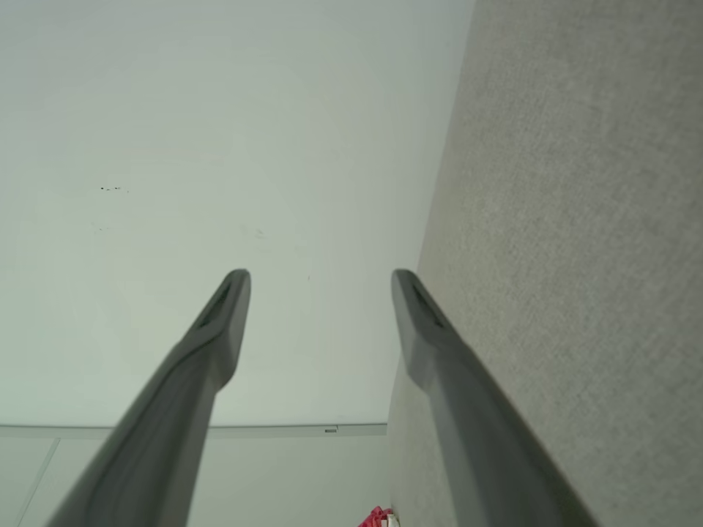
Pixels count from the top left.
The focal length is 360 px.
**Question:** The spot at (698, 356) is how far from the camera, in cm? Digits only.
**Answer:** 13.2

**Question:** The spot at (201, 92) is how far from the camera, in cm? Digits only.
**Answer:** 50.9

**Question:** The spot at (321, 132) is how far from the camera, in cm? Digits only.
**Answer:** 55.3

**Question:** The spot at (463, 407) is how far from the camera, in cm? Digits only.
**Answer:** 7.0

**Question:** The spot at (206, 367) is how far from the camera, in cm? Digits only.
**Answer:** 7.4

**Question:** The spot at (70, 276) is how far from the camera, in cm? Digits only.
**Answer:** 69.9

